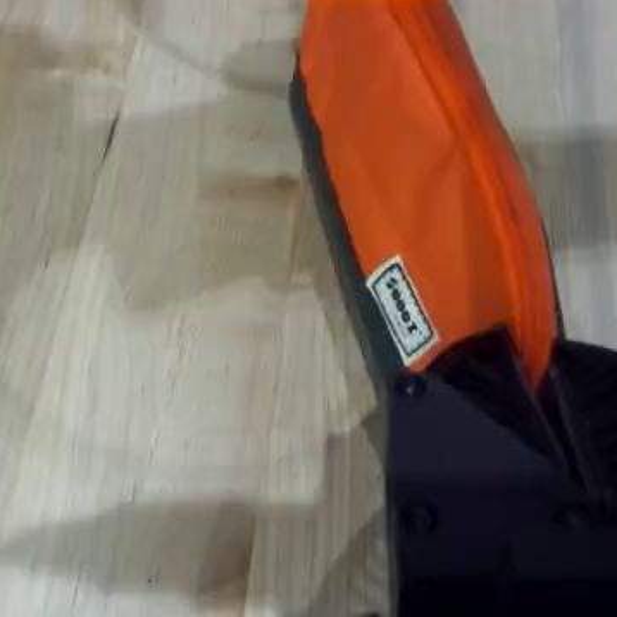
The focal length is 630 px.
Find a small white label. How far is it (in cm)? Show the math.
Position in the image: (392, 288)
Edges: (381, 266), (423, 353)
Apparent size = √((423 − 381)² + (353 − 266)²) = 97 px
True size ≈ 3.3 cm
Depth = focal length × true size / apparent size = 630 × 3.3 / 97 = 21.4 cm
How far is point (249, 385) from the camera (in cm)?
26.6
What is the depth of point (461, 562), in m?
0.120
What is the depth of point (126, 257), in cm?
27.8
